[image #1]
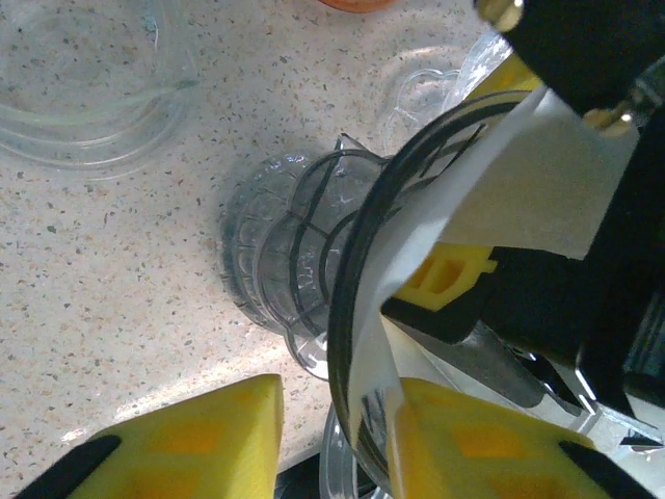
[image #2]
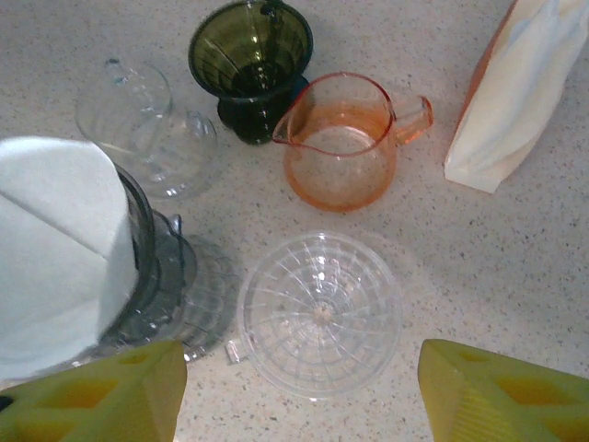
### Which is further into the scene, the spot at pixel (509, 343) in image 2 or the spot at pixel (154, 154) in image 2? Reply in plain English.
Probably the spot at pixel (154, 154) in image 2.

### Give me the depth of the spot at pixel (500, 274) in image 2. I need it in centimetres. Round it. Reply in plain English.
31 cm or so.

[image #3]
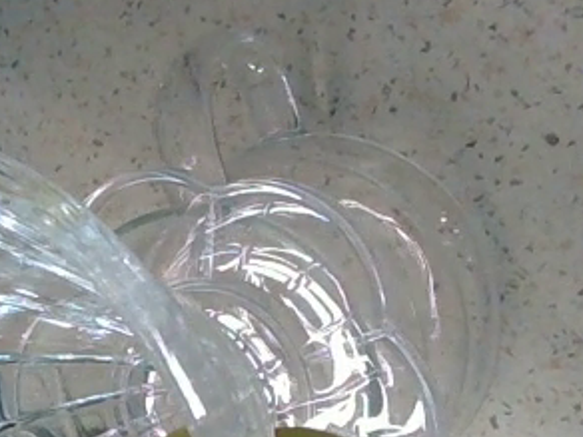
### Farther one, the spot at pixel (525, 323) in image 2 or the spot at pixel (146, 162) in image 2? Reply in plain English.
the spot at pixel (146, 162) in image 2

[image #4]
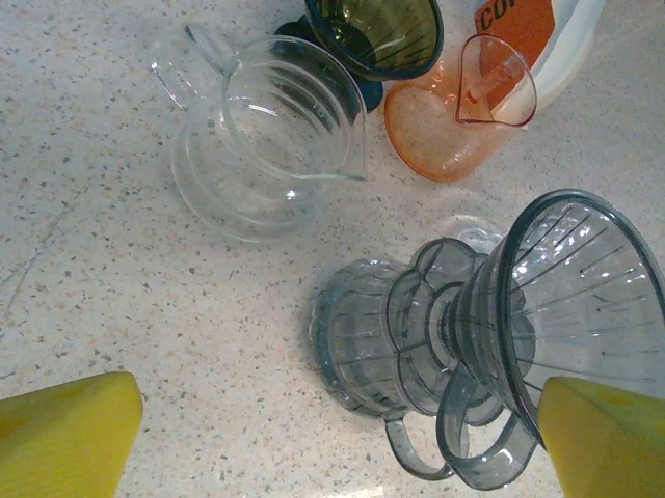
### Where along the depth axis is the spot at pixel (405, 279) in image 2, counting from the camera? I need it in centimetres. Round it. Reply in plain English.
31 cm.

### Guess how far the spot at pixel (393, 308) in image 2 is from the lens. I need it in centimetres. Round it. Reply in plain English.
Around 28 cm.

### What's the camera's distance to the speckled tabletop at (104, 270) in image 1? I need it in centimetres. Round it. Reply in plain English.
21 cm or so.

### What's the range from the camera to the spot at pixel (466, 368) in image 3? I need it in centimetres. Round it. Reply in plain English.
I'd say 24 cm.

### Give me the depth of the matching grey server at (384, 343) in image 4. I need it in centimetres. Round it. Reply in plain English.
The matching grey server at (384, 343) in image 4 sits about 21 cm away.

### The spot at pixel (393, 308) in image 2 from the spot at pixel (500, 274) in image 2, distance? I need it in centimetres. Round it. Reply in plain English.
They're about 10 cm apart.

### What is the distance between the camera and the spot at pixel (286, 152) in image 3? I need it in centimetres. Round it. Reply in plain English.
26 cm.

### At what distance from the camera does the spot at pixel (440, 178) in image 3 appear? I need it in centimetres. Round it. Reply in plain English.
Its depth is about 24 cm.

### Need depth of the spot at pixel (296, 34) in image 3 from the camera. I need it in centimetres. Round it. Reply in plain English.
25 cm or so.

